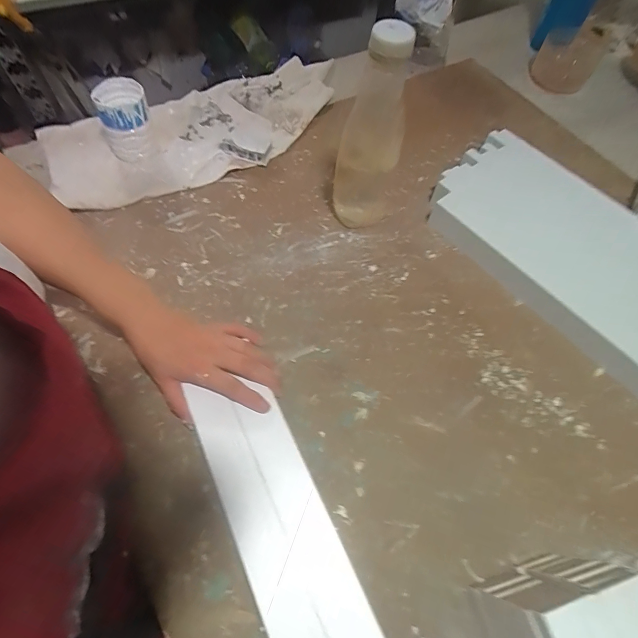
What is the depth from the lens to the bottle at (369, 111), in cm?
43.8
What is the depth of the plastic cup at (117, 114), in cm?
53.3
